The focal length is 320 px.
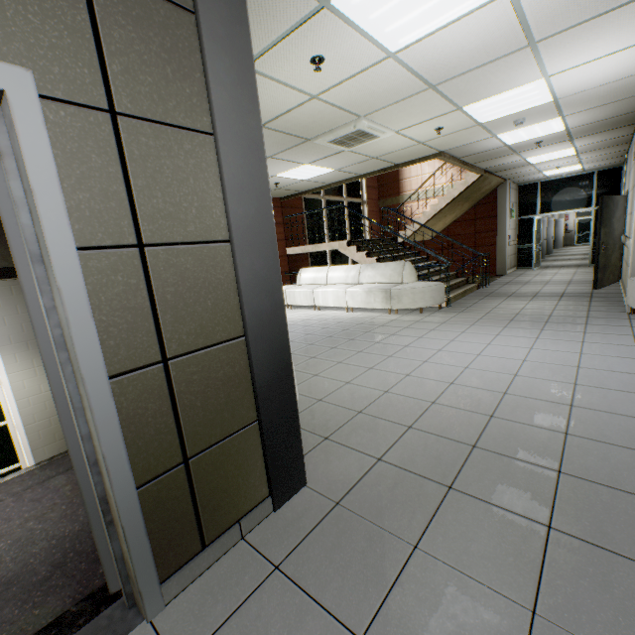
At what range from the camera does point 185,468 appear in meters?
1.51

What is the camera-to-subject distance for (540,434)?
2.39 metres

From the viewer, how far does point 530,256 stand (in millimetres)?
12641

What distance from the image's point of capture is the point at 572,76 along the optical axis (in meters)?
3.91

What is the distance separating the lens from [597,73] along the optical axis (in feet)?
12.8

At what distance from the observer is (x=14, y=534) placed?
6.46ft

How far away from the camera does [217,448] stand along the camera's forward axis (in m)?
1.64

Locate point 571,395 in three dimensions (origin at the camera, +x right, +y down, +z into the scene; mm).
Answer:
(2310, 710, 2893)

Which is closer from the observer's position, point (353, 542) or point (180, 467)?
point (180, 467)

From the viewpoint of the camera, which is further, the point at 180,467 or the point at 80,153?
the point at 180,467

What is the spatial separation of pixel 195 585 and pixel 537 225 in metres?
14.3

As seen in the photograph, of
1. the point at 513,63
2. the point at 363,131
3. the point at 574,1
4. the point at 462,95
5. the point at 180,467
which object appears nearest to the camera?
the point at 180,467

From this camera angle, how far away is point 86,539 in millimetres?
1872

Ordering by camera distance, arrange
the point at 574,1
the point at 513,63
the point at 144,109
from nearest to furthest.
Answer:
the point at 144,109 → the point at 574,1 → the point at 513,63

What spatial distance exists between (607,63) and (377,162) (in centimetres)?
386

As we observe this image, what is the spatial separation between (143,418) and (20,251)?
2.63 feet

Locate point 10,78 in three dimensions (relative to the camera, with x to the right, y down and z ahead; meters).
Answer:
(-0.95, -0.74, 0.98)

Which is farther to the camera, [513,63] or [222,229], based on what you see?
[513,63]

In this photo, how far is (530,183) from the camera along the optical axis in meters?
12.1

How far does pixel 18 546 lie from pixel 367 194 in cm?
1396

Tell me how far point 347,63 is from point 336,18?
0.66m

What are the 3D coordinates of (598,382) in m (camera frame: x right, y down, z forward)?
(2.72, 0.63, 3.07)

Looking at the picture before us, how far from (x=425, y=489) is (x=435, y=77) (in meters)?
4.15
